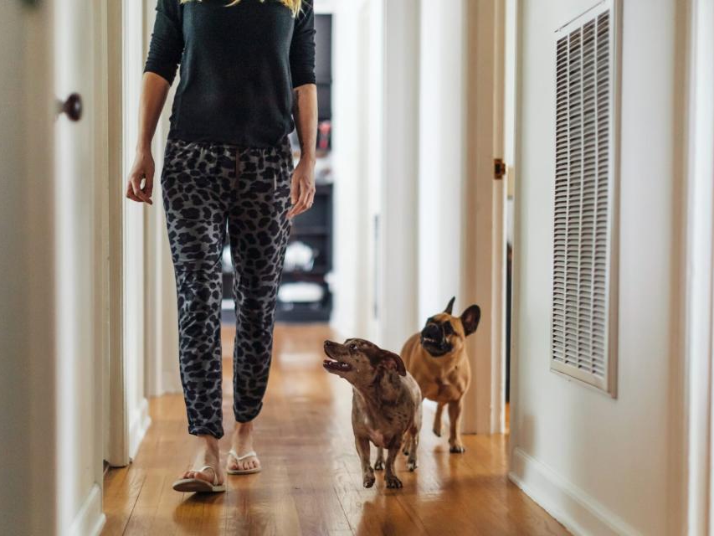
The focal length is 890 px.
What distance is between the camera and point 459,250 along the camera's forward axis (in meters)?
2.83

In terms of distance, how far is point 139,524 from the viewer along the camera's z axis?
182 centimetres

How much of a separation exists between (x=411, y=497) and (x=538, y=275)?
61cm

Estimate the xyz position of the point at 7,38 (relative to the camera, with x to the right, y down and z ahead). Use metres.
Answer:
(-0.50, -0.32, 1.26)

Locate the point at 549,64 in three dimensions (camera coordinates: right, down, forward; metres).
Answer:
(0.45, -0.48, 2.08)

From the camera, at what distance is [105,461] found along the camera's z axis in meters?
2.34

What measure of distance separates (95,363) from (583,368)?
102cm

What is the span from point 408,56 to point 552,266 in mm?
1669

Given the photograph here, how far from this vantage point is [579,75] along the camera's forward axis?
6.09ft

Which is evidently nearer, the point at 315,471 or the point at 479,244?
the point at 315,471

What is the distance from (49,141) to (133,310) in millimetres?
1471

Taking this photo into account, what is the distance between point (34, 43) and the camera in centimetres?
129

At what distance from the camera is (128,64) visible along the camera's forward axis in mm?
2486

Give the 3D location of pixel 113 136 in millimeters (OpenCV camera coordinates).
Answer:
(-637, -344, 2318)

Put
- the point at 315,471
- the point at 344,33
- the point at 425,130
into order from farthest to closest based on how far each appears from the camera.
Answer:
the point at 344,33, the point at 425,130, the point at 315,471

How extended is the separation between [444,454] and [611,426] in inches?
34.8

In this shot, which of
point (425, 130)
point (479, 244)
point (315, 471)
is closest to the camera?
point (315, 471)

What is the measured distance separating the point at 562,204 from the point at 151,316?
1864 millimetres

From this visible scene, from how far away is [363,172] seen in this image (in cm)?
546

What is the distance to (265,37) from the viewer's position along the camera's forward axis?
6.70 feet

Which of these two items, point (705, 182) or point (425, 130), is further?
point (425, 130)

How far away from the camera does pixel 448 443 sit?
8.61 feet

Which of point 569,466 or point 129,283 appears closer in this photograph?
point 569,466
